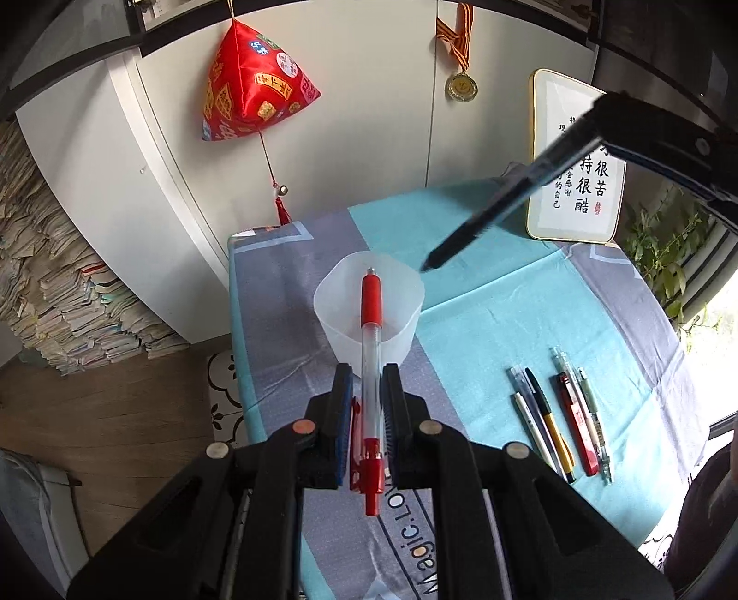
So how far away from us is the blue-and-grey cloth at column 508, row 314 in this picture?
11.2 inches
Pick the nearer of the spot at column 191, row 95 and the red pen at column 371, row 369.
The red pen at column 371, row 369
What's the length of the vector from the blue-and-grey cloth at column 508, row 314 to the red pen at column 371, row 369?
8.6 inches
what is distance of the spot at column 143, row 396 to the camera
28.8 inches
